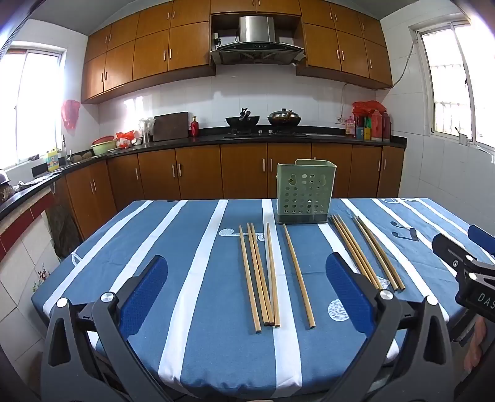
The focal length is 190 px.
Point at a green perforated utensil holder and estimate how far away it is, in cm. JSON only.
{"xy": [305, 185], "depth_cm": 40.4}
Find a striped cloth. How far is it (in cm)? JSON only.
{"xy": [196, 339], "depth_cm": 17.7}
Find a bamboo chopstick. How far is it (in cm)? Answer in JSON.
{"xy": [243, 246], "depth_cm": 35.6}
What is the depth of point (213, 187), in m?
1.59
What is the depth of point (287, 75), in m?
1.74
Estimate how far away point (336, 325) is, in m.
0.18
